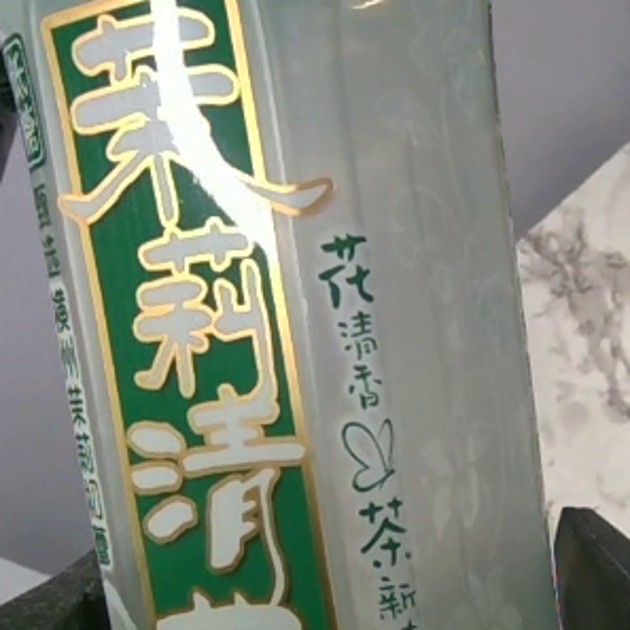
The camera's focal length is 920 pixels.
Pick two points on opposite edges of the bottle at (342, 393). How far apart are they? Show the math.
Physical span ≈ 4.8 cm
Opposite edges: (76, 427), (526, 370)
Span in pixels = √((526 − 76)² + (427 − 370)²) = 454 px
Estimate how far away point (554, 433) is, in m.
0.671
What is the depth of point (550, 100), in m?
0.795
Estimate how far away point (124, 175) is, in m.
0.088
